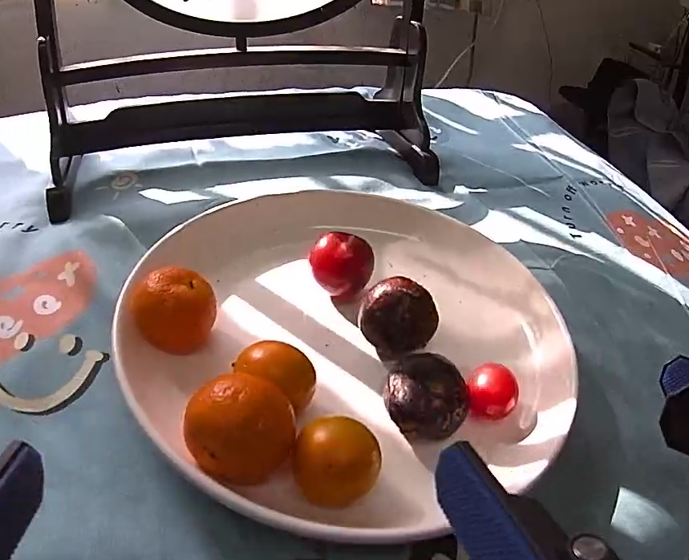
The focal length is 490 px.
- distance from camera to the point at column 493, row 296, in m?
- 0.323 m
- distance from camera to the point at column 604, row 482, in m?
- 0.230 m
- distance from camera to the point at column 257, row 79, in m?
- 0.979 m
- distance from camera to the point at column 451, row 412, in m?
- 0.228 m
- distance from camera to the point at column 550, row 432, in m?
- 0.219 m
- distance from camera to the point at column 317, row 132, in m?
- 0.528 m
- How much distance separates the camera from the point at column 447, row 411, in m?
- 0.227 m
